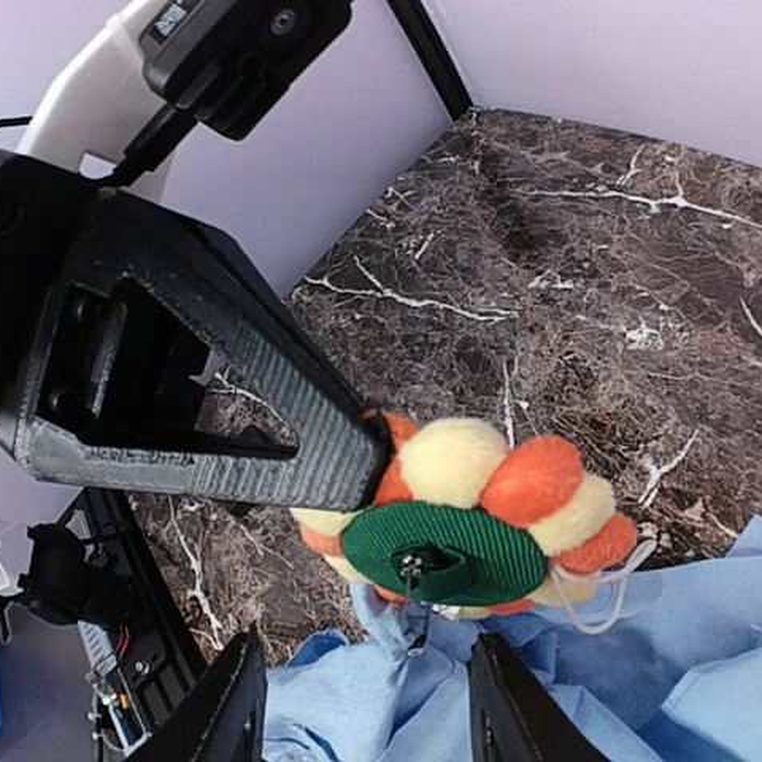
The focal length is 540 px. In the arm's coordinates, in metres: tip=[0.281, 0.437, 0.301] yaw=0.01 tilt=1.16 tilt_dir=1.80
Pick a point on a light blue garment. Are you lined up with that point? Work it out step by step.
Light blue garment: pixel (711, 670)
Spot straight below the gripper: (567, 705)
Error right in the image: about 0.087 m
Error up in the image: about -0.002 m
Image right, in the arm's axes = (cos(yaw), sin(yaw)) = (cos(0.01), sin(0.01)) = (1.000, 0.010)
Image up, in the arm's axes = (-sin(yaw), cos(yaw)) = (-0.010, 1.000)
Move = error right * image right + error up * image up = 0.087 * (1.000, 0.010) + (-0.002) * (-0.010, 1.000) = (0.087, -0.001) m
Goal = tip + move = (0.281, 0.437) + (0.087, -0.001) = (0.368, 0.436) m
Length of the move = sqrt(0.087^2 + (-0.001)^2) = 0.087 m
Lined up (within 0.02 m)? 0.087 >= 0.02, so no
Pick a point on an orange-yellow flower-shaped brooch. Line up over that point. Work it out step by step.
Orange-yellow flower-shaped brooch: pixel (472, 524)
Spot straight below the gripper: (567, 705)
Error right in the image: about 0.024 m, ignoring height (the point only appears left of the landing spot because of the viewpoint)
Error up in the image: about 0.020 m
Image right, in the arm's axes = (cos(yaw), sin(yaw)) = (cos(0.01), sin(0.01)) = (1.000, 0.010)
Image up, in the arm's axes = (-sin(yaw), cos(yaw)) = (-0.010, 1.000)
Move = error right * image right + error up * image up = 0.024 * (1.000, 0.010) + 0.020 * (-0.010, 1.000) = (0.024, 0.020) m
Goal = tip + move = (0.281, 0.437) + (0.024, 0.020) = (0.305, 0.457) m
Length of the move = sqrt(0.024^2 + 0.020^2) = 0.031 m
Lined up to begin with (within 0.02 m)? 0.031 >= 0.02, so no
